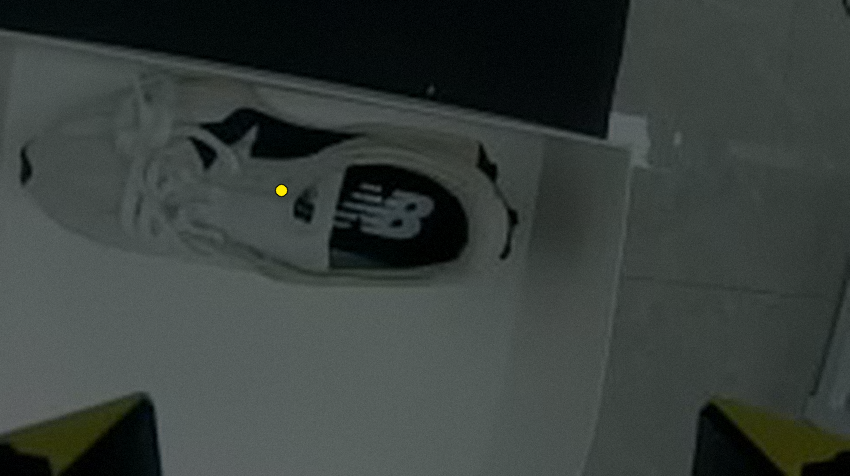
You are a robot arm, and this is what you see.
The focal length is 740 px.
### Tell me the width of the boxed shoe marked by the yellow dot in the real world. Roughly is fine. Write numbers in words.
eighty-two millimetres

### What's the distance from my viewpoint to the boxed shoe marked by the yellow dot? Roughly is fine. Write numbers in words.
three hundred seventy millimetres

